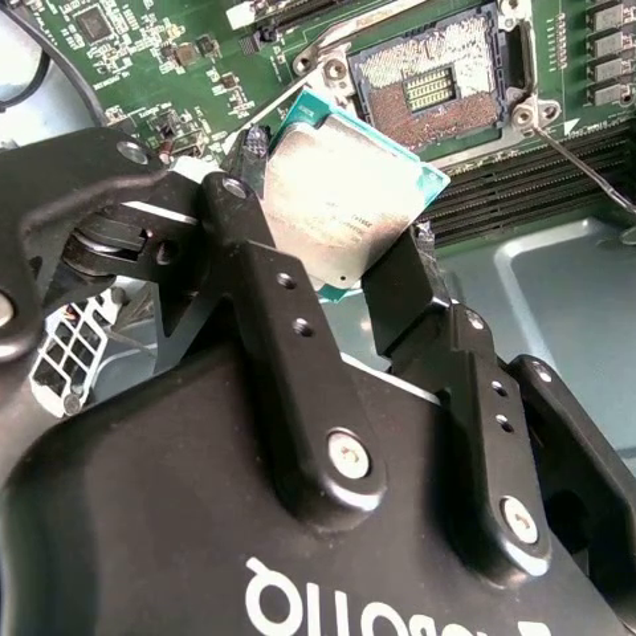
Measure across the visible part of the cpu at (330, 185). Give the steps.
Physical size ≈ 4.5 cm
Endpoints: (276, 135), (392, 242)
Size in pixels = √((392 - 276)² + (242 - 135)²) = 158 px
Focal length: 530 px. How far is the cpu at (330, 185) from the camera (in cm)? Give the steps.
Distance from the camera = focal length × physical size / size in pixels = 530 × 4.5 / 158 = 15.1 cm
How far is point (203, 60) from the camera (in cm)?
21.7
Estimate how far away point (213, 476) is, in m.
0.07
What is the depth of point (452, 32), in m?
0.20
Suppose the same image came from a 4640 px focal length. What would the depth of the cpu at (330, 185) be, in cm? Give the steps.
Distance from the camera = focal length × physical size / size in pixels = 4640 × 4.5 / 158 = 132.2 cm
